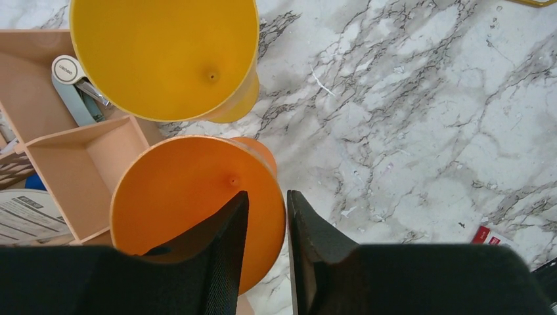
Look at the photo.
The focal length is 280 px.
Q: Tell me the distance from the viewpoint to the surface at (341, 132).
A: I'd estimate 11.7 in.
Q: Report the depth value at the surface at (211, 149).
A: 6.3 in or so.
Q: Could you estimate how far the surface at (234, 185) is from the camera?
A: About 7.7 in from the camera.
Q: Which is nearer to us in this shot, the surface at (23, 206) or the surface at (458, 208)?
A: The closer one is the surface at (23, 206).
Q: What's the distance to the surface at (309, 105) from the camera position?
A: 11.6 in.
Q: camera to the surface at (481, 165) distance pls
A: 12.1 in.
